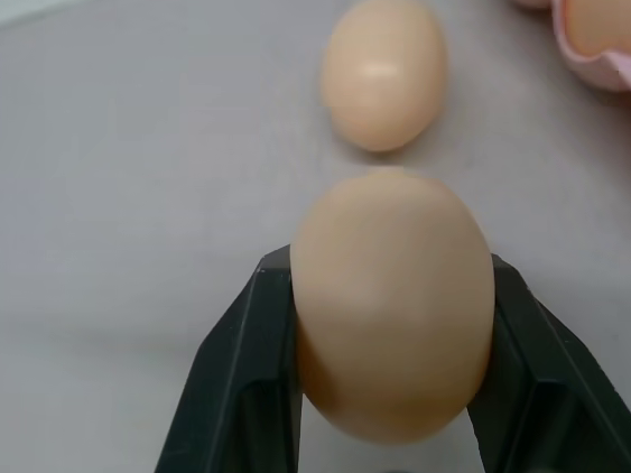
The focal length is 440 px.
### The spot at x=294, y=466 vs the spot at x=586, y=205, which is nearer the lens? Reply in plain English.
The spot at x=294, y=466 is closest.

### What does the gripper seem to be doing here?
It seems to be picking up or holding an egg between its two fingers.

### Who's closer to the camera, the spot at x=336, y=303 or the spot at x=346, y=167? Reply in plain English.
The spot at x=336, y=303 is the nearer one.

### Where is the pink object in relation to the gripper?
The pink object is beyond the gripper, off to the upper right.

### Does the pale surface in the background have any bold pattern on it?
No, it looks plain and greyish-white, with no bold pattern.

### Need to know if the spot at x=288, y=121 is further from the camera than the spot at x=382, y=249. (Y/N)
Y.

